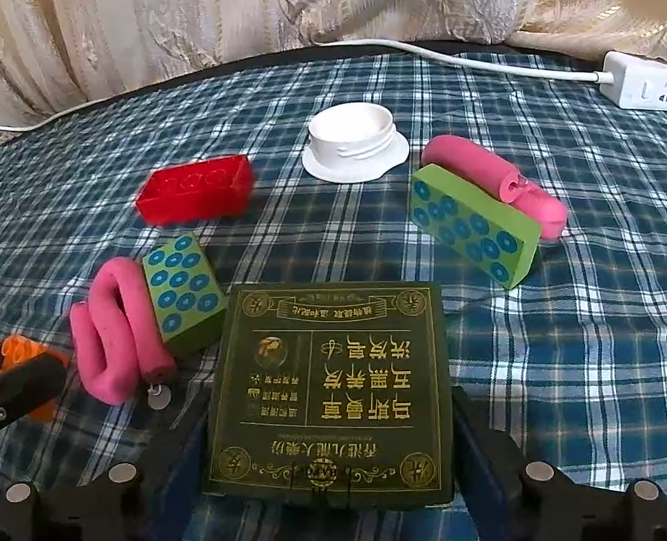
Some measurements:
Of the white lid at 353,133 and the dark green box at 332,391, nearest the camera position is the dark green box.
From the lens, the surface at 114,250 is about 21.3 cm away.
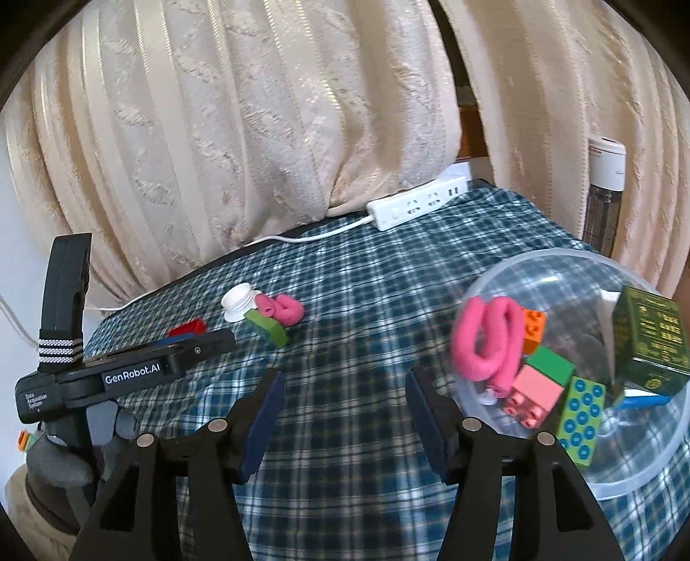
Of the pink brick at 535,393 and the curtain at 258,129, nearest the camera position is the pink brick.
From the lens, the green brick at 550,367 is about 12.9 cm away.
